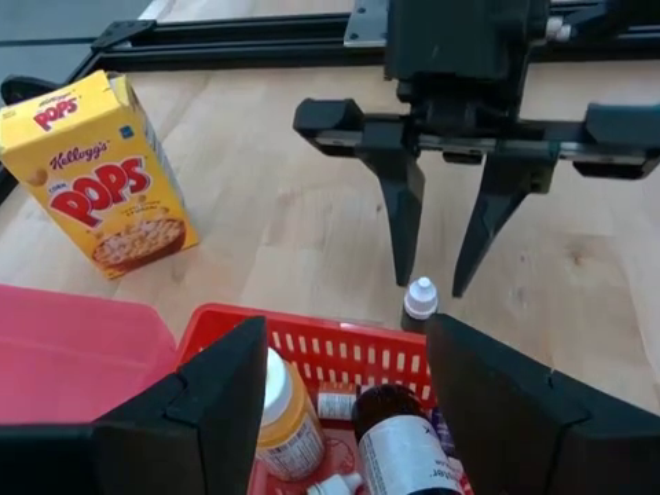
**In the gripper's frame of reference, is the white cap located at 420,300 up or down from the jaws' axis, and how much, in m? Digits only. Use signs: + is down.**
+0.046

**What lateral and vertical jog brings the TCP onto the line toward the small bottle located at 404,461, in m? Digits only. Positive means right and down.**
[+0.029, +0.079]

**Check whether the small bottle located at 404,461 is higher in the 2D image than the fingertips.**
No.

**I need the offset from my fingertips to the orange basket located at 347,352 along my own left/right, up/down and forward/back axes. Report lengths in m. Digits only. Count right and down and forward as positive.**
[+0.010, +0.063, +0.088]

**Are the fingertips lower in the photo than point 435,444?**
No.

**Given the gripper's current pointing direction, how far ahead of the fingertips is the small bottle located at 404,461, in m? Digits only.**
0.037

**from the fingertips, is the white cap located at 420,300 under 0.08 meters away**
No.

